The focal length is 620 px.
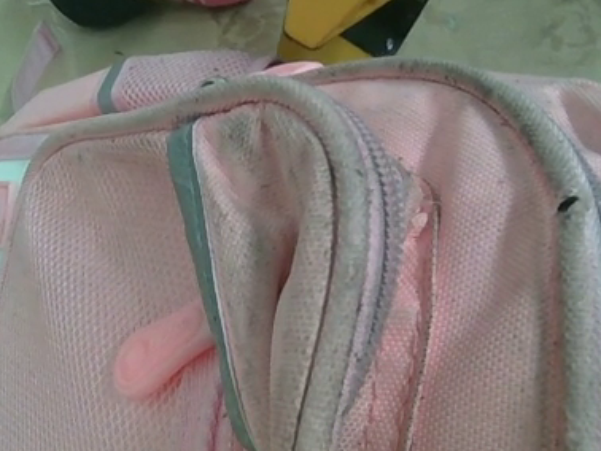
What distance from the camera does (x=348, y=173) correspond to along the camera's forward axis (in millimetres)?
92

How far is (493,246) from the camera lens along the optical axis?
4.31 inches

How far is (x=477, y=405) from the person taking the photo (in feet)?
0.327

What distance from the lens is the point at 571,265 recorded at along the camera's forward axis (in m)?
0.098

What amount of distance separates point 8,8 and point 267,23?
24.1 cm

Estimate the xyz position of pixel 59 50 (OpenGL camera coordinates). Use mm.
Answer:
(-196, 142, -507)

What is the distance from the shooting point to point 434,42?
0.469 m

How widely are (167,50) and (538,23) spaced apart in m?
0.282

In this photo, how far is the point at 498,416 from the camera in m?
0.097

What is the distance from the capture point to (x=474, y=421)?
99 millimetres

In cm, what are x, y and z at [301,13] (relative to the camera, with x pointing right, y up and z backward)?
(0.0, 8.1, -24.3)

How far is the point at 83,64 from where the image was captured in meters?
0.492

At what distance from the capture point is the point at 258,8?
1.693 feet

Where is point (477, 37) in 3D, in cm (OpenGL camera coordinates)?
(13.1, 13.8, -46.8)
